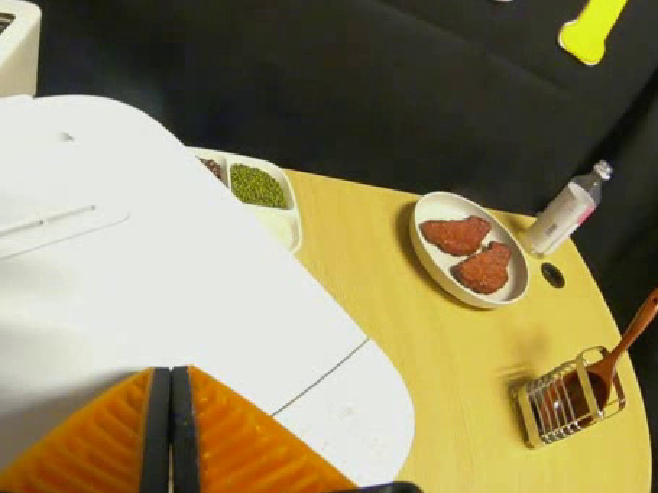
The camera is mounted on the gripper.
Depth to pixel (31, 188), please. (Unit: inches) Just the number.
6.7
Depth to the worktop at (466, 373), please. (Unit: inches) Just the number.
19.6
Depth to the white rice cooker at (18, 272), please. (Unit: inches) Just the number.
5.7
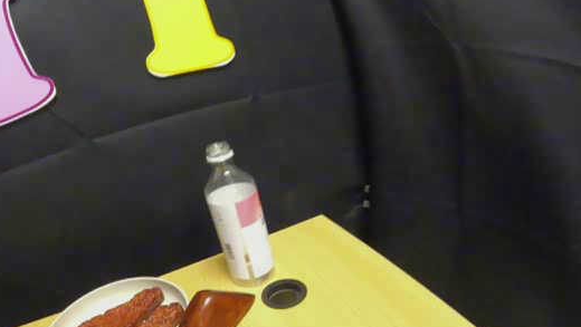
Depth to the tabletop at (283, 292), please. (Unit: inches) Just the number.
15.7
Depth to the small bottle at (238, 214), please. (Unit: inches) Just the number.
15.3
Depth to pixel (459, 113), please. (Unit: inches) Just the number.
26.1
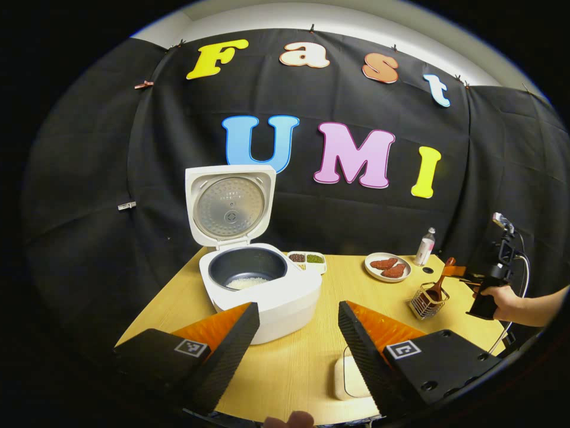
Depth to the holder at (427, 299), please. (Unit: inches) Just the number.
14.6
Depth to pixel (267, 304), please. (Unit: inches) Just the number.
12.1
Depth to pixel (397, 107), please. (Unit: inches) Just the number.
25.9
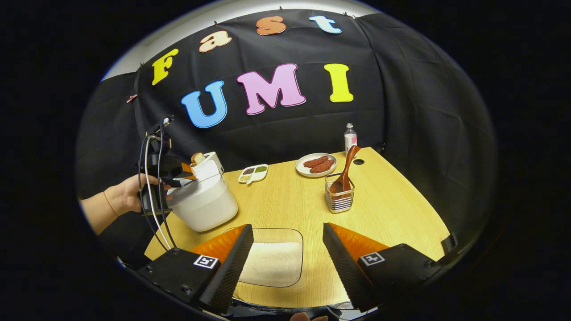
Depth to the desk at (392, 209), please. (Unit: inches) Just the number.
13.2
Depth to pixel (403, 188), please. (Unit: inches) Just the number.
15.4
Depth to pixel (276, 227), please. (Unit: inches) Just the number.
15.8
